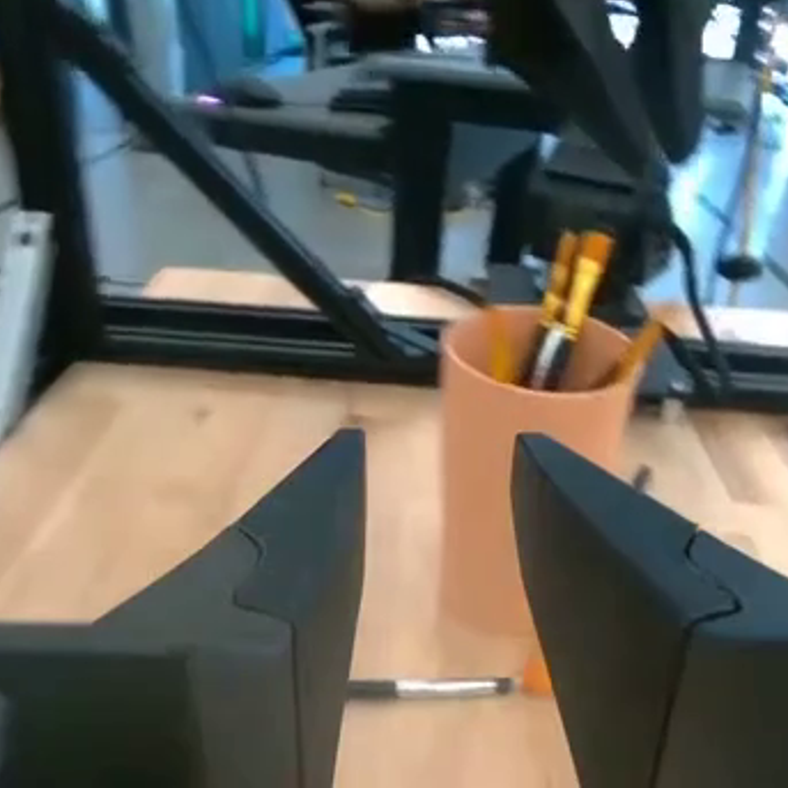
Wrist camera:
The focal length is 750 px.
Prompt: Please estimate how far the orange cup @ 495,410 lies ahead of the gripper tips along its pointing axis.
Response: 6.2 inches

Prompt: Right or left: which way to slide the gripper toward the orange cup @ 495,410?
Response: Right

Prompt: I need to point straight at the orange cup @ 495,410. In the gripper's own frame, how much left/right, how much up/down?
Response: 1.2 inches to the right / 2.0 inches down

